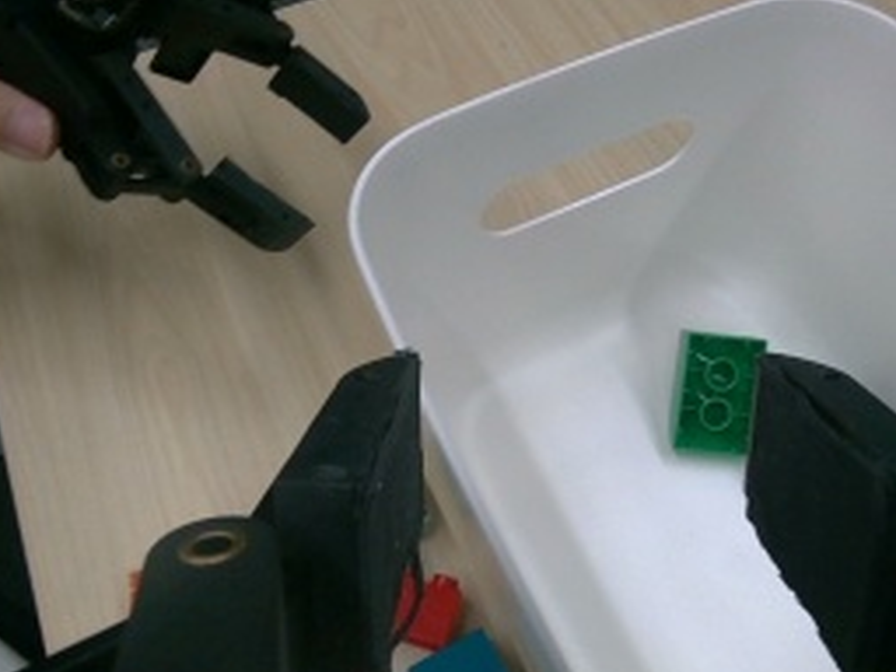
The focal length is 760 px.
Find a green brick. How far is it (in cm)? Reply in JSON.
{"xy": [719, 393], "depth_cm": 30.4}
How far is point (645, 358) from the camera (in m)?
0.336
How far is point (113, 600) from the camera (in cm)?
29.1
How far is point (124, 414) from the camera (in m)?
0.328
